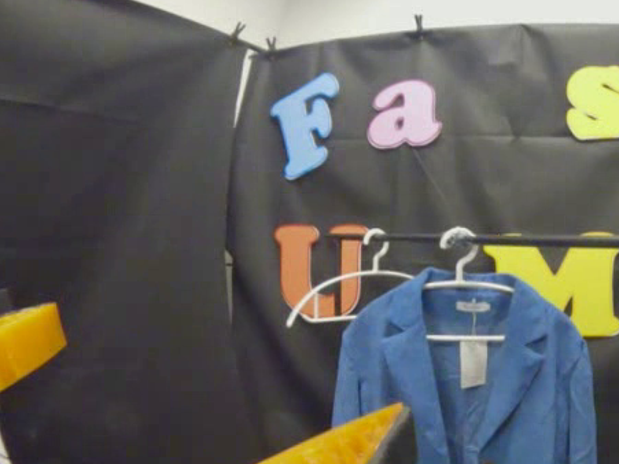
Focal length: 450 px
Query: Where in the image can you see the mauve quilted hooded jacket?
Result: Not in frame
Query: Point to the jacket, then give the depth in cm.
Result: (479, 441), 62.9cm
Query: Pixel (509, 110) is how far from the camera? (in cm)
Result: 106.5
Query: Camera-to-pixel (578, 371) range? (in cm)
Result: 55.2
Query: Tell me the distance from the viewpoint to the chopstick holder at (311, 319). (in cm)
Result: No chopstick holder visible
